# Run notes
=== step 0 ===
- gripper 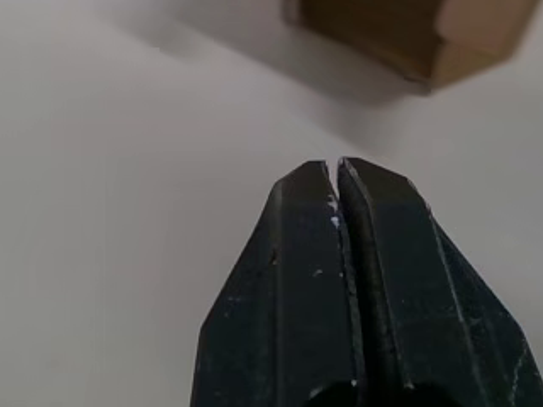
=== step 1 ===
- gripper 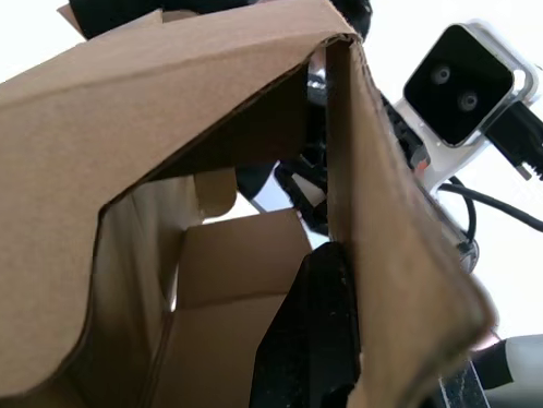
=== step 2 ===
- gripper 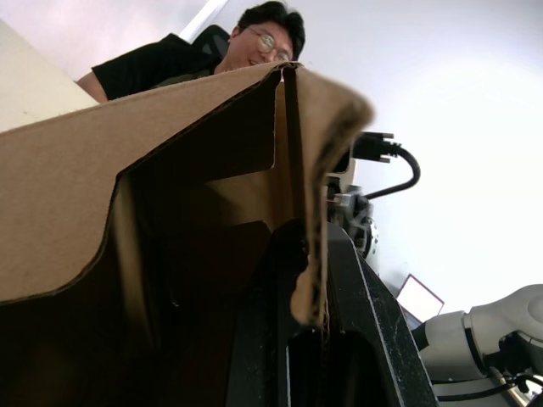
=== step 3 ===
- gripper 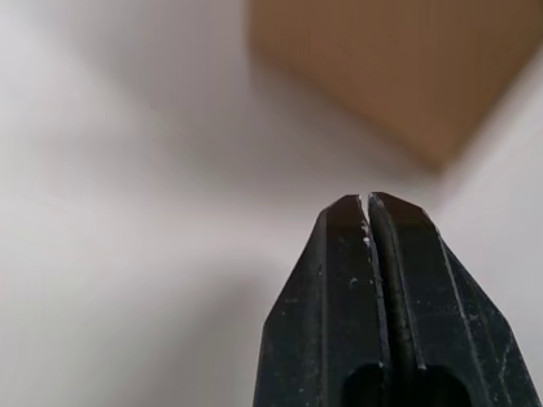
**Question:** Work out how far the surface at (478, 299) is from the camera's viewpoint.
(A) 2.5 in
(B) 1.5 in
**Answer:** (A)

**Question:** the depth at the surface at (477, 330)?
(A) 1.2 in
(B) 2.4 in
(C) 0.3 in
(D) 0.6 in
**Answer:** (B)

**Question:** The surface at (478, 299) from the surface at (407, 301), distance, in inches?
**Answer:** 0.4 in.

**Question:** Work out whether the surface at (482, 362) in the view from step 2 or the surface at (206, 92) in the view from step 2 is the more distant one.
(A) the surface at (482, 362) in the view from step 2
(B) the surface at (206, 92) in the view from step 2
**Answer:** (A)

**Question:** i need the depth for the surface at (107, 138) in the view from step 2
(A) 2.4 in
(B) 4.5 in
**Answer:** (A)

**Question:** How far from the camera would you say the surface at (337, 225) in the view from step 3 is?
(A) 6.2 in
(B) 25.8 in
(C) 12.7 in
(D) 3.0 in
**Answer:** (D)

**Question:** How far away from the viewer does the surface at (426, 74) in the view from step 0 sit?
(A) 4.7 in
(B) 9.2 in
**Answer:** (B)

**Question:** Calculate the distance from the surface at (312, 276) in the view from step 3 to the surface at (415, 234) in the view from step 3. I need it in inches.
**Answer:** 0.6 in.

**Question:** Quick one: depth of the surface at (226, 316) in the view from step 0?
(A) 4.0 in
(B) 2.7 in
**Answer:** (B)

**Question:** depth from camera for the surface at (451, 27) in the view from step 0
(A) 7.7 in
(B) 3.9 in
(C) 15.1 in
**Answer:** (A)

